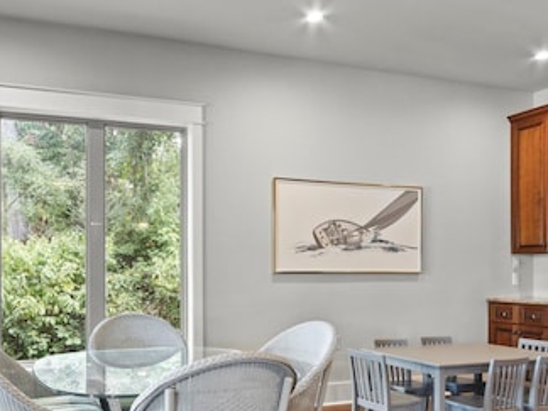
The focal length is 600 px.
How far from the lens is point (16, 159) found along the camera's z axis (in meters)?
4.03

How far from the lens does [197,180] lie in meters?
4.58

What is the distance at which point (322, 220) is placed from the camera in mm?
5135

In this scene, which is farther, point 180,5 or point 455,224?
point 455,224

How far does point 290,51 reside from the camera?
4980 millimetres

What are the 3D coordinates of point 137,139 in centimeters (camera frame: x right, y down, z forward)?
(-104, -50, 450)

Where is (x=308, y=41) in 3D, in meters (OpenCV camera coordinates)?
(0.24, -1.24, 4.80)

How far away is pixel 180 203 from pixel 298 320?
1.37 meters

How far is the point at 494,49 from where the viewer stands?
17.0 ft

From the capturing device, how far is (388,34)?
15.6 feet

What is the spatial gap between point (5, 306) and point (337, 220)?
2778 millimetres

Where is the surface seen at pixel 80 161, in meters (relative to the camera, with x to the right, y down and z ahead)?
(-1.41, -0.33, 4.25)

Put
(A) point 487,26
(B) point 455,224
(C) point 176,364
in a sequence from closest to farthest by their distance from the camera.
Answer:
(C) point 176,364, (A) point 487,26, (B) point 455,224

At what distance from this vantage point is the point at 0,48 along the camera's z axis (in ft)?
13.1

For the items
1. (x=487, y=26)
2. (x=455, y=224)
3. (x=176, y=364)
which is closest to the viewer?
(x=176, y=364)

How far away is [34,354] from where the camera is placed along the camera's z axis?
156 inches

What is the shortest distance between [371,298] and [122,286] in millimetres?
2191

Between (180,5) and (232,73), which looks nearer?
(180,5)

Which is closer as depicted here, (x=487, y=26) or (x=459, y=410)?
(x=459, y=410)

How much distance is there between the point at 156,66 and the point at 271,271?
1826 mm

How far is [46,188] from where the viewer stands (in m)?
4.11

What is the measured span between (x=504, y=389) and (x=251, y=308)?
6.13 feet

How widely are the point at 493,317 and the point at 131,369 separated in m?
4.12
